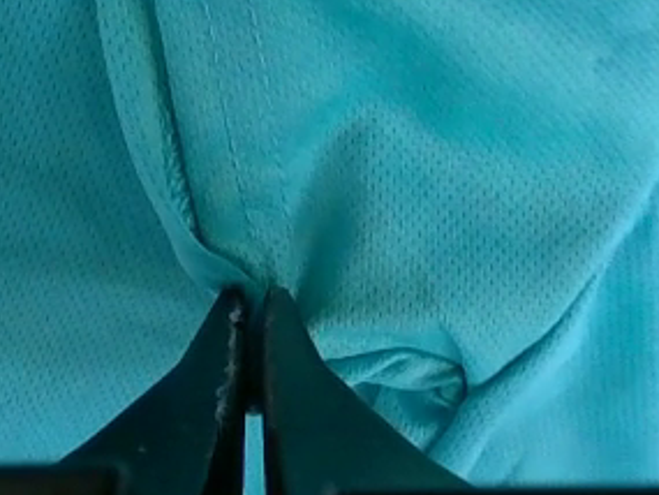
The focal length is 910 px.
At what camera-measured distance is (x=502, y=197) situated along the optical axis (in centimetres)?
15.0

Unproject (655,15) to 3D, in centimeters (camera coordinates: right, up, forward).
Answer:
(4.9, 3.5, 13.9)

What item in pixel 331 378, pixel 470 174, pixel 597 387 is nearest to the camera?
pixel 331 378

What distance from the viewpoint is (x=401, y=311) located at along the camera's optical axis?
155 mm

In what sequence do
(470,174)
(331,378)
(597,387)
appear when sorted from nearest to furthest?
(331,378) → (470,174) → (597,387)

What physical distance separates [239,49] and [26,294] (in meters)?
0.055

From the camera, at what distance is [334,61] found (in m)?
0.132

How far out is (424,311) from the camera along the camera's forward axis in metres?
0.156

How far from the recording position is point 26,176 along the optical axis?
0.135m

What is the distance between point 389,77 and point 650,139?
46mm

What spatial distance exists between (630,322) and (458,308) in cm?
4.0

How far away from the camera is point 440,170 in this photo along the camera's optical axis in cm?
14.6

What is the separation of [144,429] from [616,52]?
0.093 meters

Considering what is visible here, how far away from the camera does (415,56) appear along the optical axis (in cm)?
13.4

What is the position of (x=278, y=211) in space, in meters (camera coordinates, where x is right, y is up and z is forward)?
(-0.008, 0.006, 0.143)

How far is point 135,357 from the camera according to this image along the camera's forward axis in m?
0.157

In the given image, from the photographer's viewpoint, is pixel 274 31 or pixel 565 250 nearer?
pixel 274 31

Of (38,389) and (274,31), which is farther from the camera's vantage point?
(38,389)

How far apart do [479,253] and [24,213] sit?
7.4 cm

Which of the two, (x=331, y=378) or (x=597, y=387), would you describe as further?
(x=597, y=387)

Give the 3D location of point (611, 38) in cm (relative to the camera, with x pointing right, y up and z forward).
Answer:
(4.3, 3.2, 13.9)

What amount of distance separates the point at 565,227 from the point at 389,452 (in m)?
0.080

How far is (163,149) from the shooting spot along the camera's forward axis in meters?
0.134
